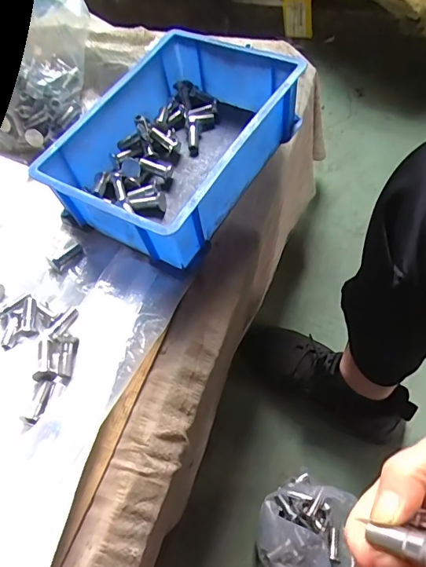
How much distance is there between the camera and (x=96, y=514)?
0.335m

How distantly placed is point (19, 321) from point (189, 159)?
9.46 inches

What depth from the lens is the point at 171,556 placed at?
59.1 centimetres

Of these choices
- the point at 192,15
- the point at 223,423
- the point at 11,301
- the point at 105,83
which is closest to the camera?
the point at 11,301

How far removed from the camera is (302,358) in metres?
0.617

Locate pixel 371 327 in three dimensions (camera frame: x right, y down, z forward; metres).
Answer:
(0.167, 0.047, 0.472)

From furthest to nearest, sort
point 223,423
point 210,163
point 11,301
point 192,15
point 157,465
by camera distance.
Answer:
1. point 192,15
2. point 223,423
3. point 210,163
4. point 11,301
5. point 157,465

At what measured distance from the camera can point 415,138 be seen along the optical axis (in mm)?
856

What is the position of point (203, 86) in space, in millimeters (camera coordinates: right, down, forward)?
(-12, -232, 529)

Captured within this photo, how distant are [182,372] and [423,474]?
0.723 ft

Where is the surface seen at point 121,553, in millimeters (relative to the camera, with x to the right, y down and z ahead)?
(-68, 201, 334)

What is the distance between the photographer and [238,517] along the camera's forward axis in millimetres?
598

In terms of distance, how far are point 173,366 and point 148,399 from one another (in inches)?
1.38

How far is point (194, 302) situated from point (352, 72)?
819mm

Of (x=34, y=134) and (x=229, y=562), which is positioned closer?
(x=34, y=134)

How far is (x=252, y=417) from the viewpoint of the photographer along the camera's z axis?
2.117 ft

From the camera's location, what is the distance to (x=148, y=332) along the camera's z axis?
0.377 meters

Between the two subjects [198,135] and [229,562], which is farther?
[229,562]

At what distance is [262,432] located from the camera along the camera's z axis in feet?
2.101

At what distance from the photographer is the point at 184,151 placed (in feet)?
1.609

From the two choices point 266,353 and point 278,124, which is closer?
point 278,124

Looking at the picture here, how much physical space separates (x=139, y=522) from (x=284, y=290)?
1.527 ft

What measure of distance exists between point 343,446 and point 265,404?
4.73 inches
